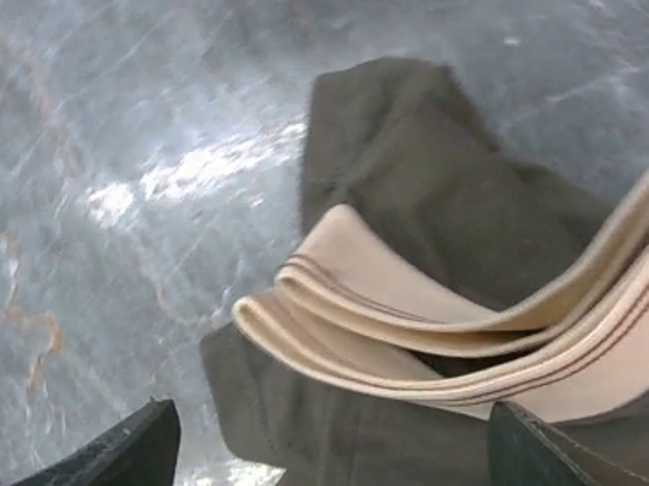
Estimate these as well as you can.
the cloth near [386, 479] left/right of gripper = Right.
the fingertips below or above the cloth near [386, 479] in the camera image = Above.
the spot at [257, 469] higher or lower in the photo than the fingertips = Lower.
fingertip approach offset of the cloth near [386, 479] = 1.6 centimeters.
